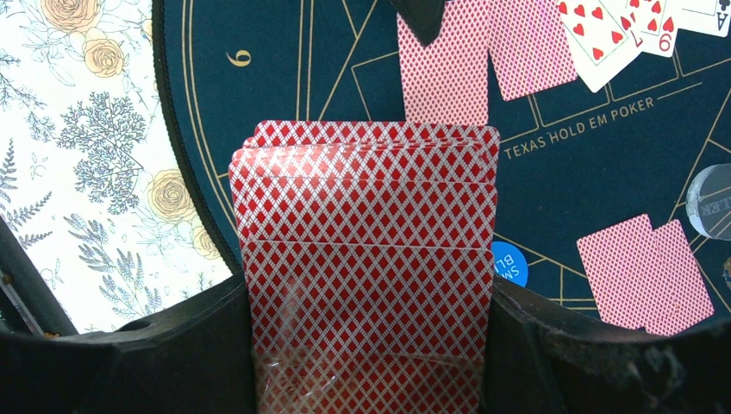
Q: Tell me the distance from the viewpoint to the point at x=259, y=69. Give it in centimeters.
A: 26.4
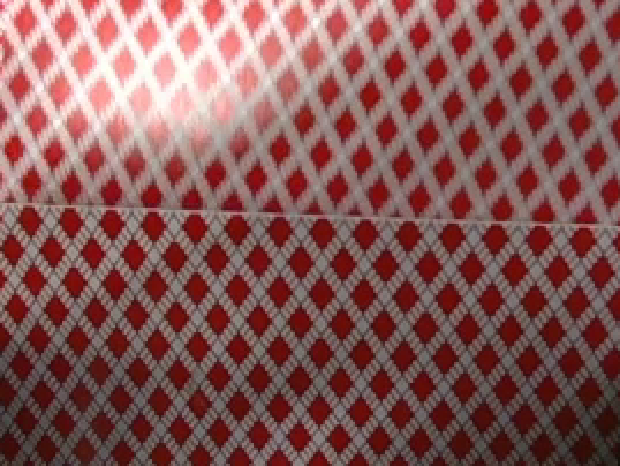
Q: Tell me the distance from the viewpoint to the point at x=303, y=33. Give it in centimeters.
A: 9.0
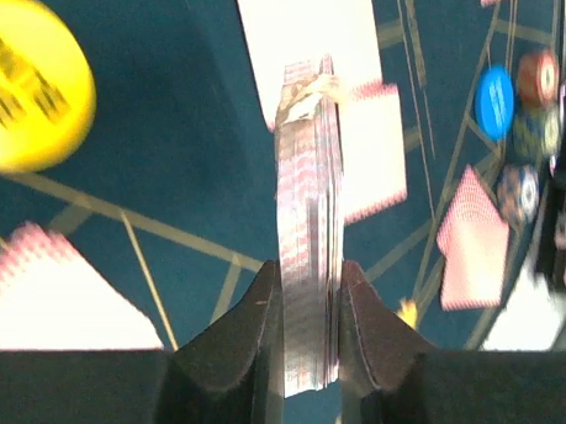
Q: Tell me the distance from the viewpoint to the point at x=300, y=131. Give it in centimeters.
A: 12.7
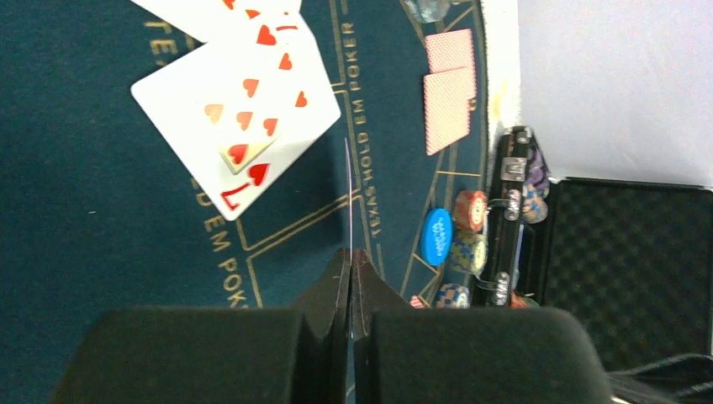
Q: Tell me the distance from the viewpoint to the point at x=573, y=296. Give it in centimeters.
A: 55.9
